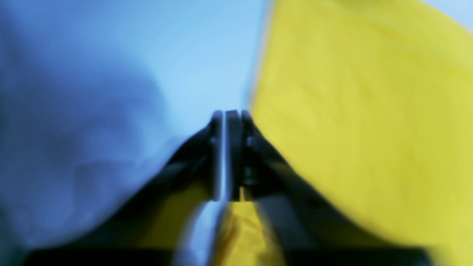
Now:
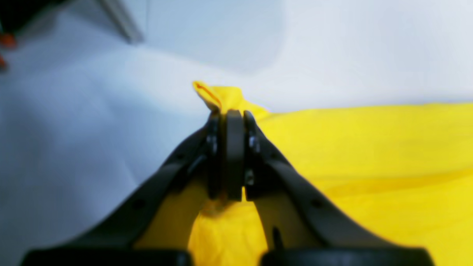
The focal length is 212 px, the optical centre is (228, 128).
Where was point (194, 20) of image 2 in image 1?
out of view
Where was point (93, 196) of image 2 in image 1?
[129, 110]
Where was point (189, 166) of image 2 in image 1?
on the gripper
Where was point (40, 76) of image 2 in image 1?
out of view
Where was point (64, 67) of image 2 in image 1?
out of view
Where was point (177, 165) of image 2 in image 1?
on the gripper
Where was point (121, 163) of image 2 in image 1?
[170, 81]
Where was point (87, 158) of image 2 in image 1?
[127, 62]
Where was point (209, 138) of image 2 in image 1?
on the gripper
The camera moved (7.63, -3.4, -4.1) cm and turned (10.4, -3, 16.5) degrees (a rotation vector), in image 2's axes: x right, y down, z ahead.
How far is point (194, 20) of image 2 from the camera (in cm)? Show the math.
In image 1: out of view, so can't triangulate
Depth by eye ≈ 29.0 cm
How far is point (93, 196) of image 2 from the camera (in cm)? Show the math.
In image 1: (129, 110)
Lens distortion: small
Without the rotation = (129, 110) rotated by (-10.4, 3, -16.5) degrees = (145, 175)
Shift in x = 145 - 93 = 52 px
Pixels from centre = 145 - 228 = -83 px
Depth = (focal length · move right - pixels from centre · move ahead) / shift = (212 · 7.63 - (-83) · (-4.1)) / 52 = (1617.56 - 340.3) / 52 = 1277.26 / 52 = 24.6 cm
